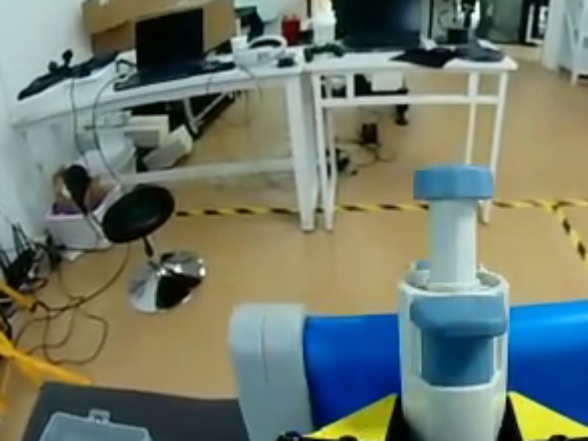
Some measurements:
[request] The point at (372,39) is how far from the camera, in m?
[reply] 1.744 meters
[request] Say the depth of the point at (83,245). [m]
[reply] 2.103 meters
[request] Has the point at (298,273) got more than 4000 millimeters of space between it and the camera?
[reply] no
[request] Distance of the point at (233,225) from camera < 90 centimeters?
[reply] no
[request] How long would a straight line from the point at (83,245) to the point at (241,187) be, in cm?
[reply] 95.9 centimeters
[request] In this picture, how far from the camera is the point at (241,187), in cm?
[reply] 238.5 centimeters
